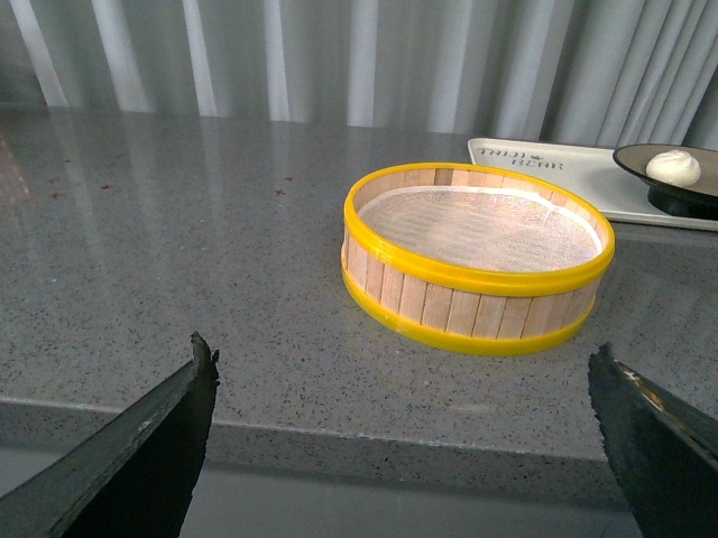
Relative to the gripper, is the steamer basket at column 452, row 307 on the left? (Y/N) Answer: N
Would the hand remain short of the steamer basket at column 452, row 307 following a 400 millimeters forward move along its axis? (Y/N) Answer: N
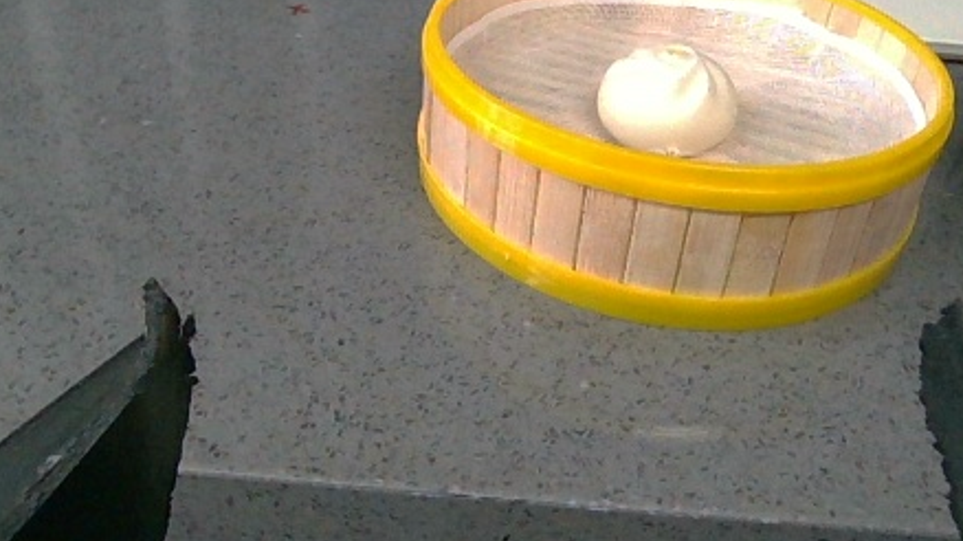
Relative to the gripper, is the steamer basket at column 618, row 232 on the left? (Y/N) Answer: N
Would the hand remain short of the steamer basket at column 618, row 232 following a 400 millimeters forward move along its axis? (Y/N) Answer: N
